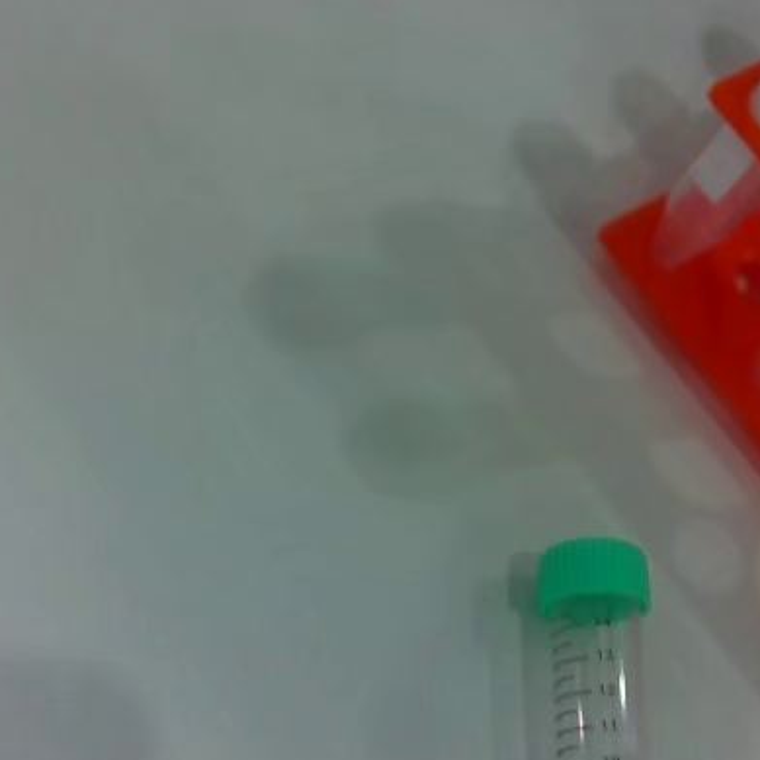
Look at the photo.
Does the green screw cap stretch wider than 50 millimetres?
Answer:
No
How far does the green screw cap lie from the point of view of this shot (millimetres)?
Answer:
211 millimetres
